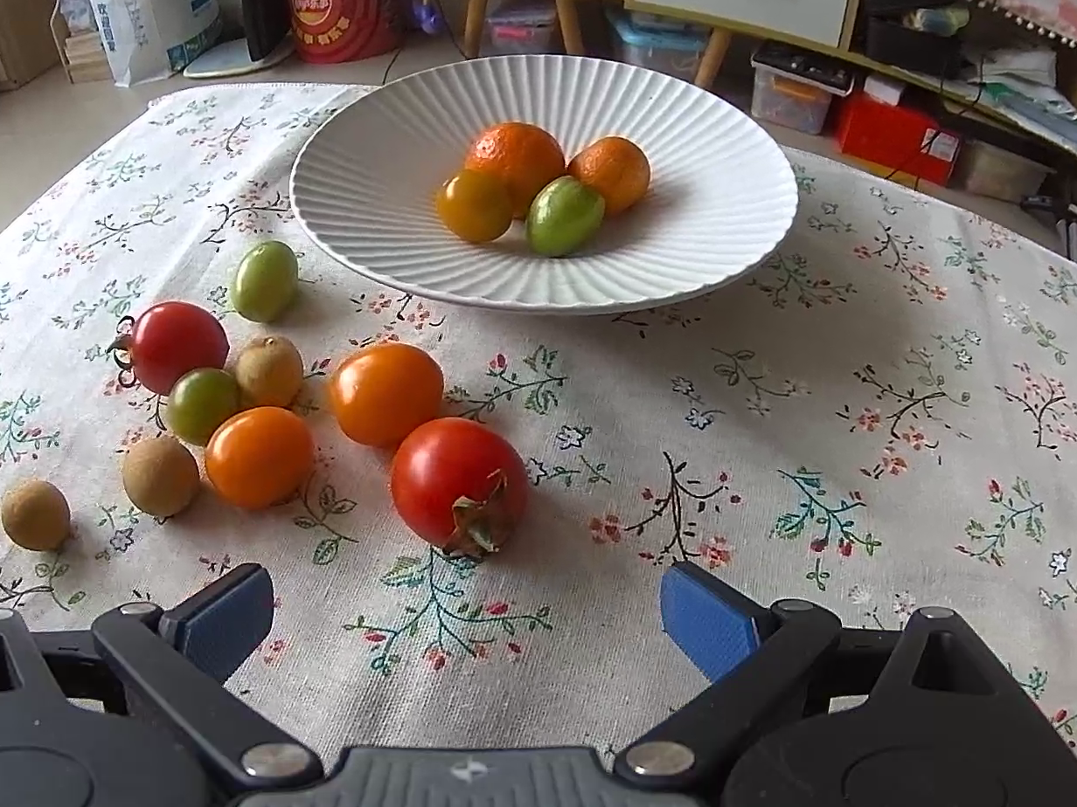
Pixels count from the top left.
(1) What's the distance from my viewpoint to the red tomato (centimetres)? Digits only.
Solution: 16.6
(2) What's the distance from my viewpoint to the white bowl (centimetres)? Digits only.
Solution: 27.5
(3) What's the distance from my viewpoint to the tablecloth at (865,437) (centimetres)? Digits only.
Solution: 20.6
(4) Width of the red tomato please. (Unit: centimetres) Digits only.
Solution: 3.8
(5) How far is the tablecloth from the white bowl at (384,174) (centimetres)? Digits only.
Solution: 22.7
